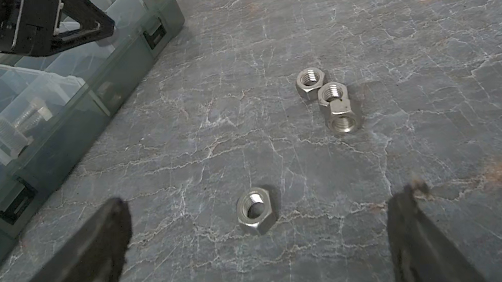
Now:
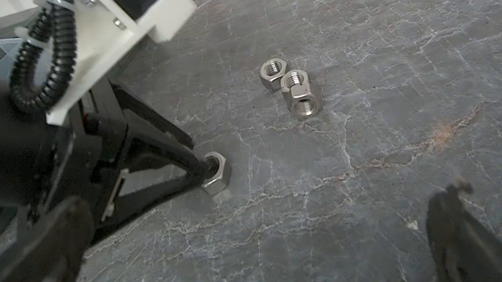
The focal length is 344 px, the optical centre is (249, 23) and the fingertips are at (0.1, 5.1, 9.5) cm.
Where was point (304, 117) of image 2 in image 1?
[342, 134]
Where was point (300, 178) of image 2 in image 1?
[335, 200]
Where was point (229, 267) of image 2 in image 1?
out of view
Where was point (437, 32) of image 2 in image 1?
[491, 56]
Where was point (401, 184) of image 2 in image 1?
[447, 221]
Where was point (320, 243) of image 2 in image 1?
[355, 274]
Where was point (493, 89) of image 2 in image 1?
out of view
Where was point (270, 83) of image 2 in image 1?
[306, 93]
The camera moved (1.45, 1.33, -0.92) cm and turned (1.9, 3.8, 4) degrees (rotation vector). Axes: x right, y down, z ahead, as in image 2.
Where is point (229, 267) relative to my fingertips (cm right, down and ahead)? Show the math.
In image 1: out of view, so can't triangulate
Depth by eye ~ 21.0 cm
Right of the camera ~ -1.2 cm
Down from the camera ~ 13.9 cm
From the fingertips = (right, down, depth) - fingertips = (-1.2, 13.9, 21.0) - (0.1, 5.1, 9.5) = (-1.3, 8.8, 11.5) cm
Would closing now pinch that exact spot? no
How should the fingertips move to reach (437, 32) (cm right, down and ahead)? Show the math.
In image 1: (491, 56)
Lens distortion: small
Without the rotation = (491, 56) rotated by (-1.9, -3.8, -4) degrees = (461, 50)
Shift in x = 461 - 437 = 24 px
Pixels from centre = 461 - 249 = 212 px
Depth = (focal length * move right - pixels from centre * move ahead) / shift = (344 * 1.45 - 212 * (-0.92)) / 24 = (498.8 - (-195.04)) / 24 = 693.84 / 24 = 28.9 cm
Right of the camera = (x - centre x) * depth / focal length = (437 - 249) * 28.9 / 344 = 15.8 cm
Down from the camera = (y - centre y) * depth / focal length = (32 - 23) * 28.9 / 344 = 0.8 cm
From the fingertips = (right, down, depth) - fingertips = (15.8, 0.8, 28.9) - (0.1, 5.1, 9.5) = (15.7, -4.3, 19.4) cm
Would closing now pinch that exact spot? no
